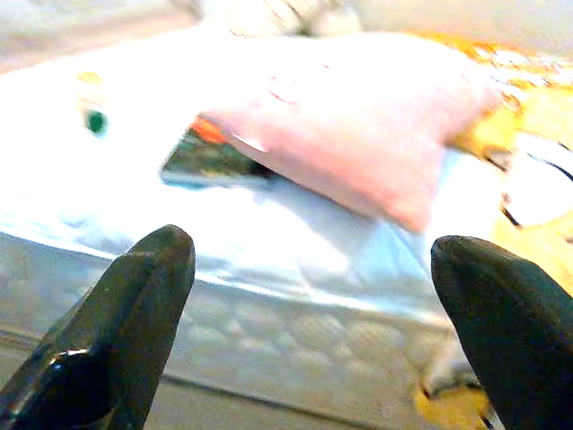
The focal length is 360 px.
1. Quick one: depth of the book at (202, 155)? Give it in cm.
48.8 cm
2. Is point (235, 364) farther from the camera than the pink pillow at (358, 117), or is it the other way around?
point (235, 364)
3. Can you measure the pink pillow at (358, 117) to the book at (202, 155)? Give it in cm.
22.9 cm
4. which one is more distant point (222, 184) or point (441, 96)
point (222, 184)
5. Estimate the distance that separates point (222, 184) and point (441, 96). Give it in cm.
27.0 cm
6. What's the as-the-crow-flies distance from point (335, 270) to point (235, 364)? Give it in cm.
21.9 cm
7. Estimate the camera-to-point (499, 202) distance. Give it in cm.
41.8 cm
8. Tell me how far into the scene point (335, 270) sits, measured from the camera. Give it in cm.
39.8 cm
